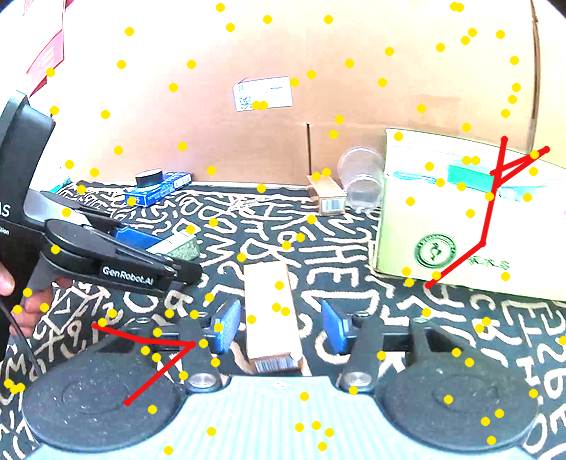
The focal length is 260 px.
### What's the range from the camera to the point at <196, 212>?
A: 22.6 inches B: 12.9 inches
B

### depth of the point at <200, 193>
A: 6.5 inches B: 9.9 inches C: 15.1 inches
C

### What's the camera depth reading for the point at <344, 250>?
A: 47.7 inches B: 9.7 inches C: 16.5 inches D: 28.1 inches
B

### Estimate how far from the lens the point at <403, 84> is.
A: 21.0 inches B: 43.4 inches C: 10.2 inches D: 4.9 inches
C

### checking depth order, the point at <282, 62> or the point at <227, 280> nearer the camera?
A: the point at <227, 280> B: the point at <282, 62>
A

